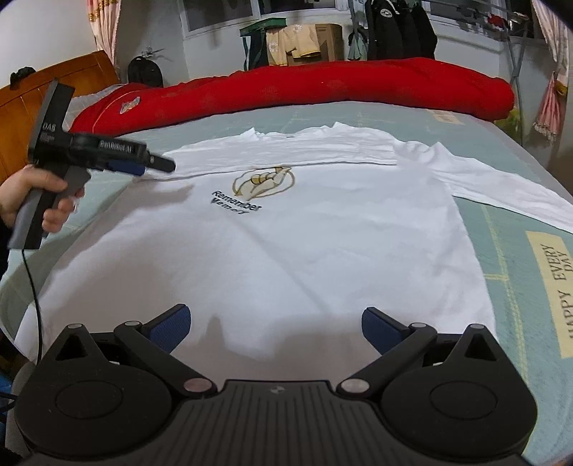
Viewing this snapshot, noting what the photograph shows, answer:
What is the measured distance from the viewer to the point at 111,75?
122.5cm

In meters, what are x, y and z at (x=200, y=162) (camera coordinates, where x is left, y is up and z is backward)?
(0.127, 0.138, -0.407)

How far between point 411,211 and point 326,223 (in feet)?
0.30

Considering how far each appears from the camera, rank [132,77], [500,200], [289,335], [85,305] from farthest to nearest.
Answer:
[132,77] → [500,200] → [85,305] → [289,335]

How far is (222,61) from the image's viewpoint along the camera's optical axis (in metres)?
2.08

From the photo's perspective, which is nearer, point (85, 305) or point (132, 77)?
point (85, 305)

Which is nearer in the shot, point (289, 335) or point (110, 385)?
point (110, 385)

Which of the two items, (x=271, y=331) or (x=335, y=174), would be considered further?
(x=335, y=174)

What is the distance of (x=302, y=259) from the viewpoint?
0.717 ft

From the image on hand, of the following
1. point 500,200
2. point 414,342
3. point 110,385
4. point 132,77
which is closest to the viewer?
point 110,385

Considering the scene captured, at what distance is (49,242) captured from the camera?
31.5cm

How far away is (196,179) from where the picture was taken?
1.175ft

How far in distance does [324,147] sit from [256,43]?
1.72 metres

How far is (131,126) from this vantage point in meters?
0.82

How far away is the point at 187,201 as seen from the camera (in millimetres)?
316

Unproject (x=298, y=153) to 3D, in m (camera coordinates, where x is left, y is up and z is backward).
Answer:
(-0.029, 0.136, -0.374)

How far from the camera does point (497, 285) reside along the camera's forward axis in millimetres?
170

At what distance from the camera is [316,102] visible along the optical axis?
2.215ft

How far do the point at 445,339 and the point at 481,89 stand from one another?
85.8 cm

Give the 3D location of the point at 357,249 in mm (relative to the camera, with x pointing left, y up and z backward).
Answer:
(-67, -2, -219)

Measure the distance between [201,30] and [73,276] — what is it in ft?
9.04

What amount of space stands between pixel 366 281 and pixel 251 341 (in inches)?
3.74

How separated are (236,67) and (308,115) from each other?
6.908 feet
